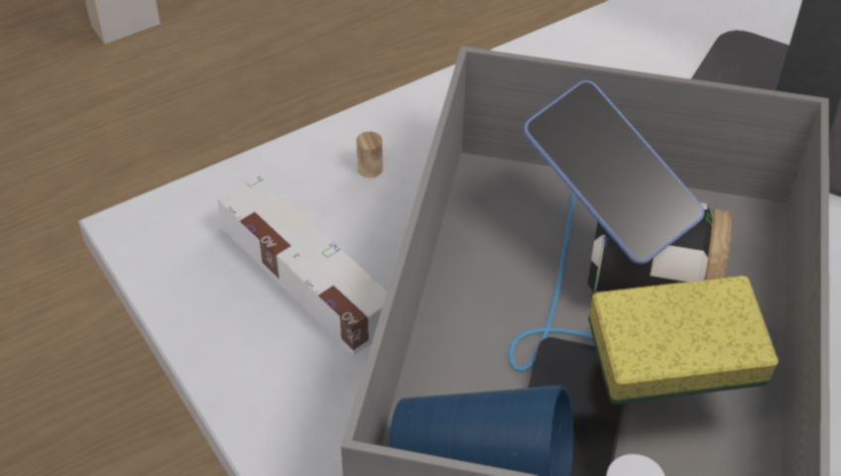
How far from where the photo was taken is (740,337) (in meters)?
0.867

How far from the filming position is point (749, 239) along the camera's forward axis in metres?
1.066

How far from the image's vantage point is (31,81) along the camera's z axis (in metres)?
2.415

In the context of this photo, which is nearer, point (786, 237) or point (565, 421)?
point (565, 421)

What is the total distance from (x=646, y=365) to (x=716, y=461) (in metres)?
0.120

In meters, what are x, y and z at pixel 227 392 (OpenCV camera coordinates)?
(-0.147, 0.117, 0.961)

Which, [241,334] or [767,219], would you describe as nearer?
[241,334]

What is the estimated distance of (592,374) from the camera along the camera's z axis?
0.956 m

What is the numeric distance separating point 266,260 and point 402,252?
17.3 cm

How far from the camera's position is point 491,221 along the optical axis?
1077 millimetres

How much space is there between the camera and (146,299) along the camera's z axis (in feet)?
3.348

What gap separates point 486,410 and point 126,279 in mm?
349

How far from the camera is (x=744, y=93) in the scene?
40.07 inches

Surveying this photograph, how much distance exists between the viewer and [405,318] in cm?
94.3

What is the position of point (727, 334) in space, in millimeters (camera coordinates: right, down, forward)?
(211, 67, 868)

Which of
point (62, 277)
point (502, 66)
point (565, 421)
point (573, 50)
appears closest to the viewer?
point (565, 421)

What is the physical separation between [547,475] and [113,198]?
1.535 metres
